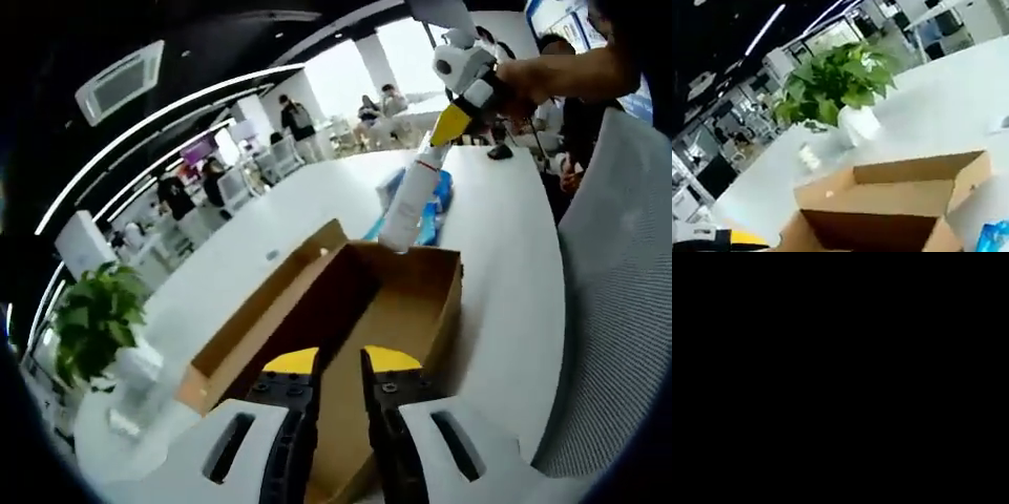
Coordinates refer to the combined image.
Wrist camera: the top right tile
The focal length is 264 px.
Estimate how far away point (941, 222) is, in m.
0.243
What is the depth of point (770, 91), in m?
6.193
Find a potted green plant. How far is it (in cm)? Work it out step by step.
Pixel: (833, 88)
Edge pixels: (794, 71), (873, 100)
Apparent size = sqrt((873 - 794)^2 + (100 - 71)^2) = 84 px
Real size ≈ 22.5 cm
Distance from the camera = focal length * real size / apparent size = 264 * 22.5 / 84 = 70.7 cm
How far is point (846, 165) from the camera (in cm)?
74.5
